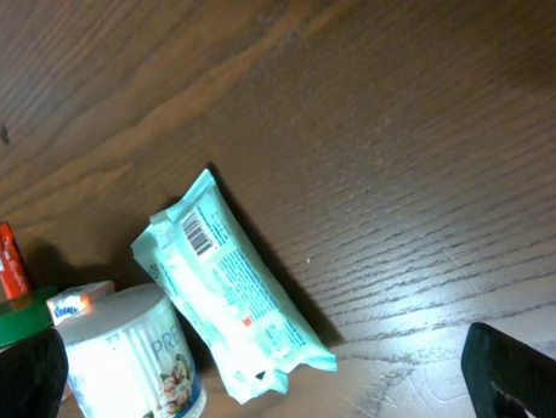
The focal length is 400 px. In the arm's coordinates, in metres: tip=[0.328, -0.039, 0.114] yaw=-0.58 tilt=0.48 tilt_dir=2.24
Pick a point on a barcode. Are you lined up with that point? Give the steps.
Barcode: pixel (197, 236)
Going straight down, the gripper lands at: (365, 224)
Offset right in the image: about -0.093 m
Offset up in the image: about -0.015 m
Image right, in the arm's axes = (cos(yaw), sin(yaw)) = (cos(-0.58), sin(-0.58)) = (0.836, -0.548)
Image up, in the arm's axes = (-sin(yaw), cos(yaw)) = (0.548, 0.836)
Move = offset right * image right + offset up * image up = -0.093 * (0.836, -0.548) + (-0.015) * (0.548, 0.836) = (-0.086, 0.038) m
New position = tip + move = (0.328, -0.039) + (-0.086, 0.038) = (0.242, -0.001) m
Distance to move = sqrt((-0.086)^2 + 0.038^2) = 0.094 m
Lined up (within 0.02 m)? 0.094 >= 0.02, so no
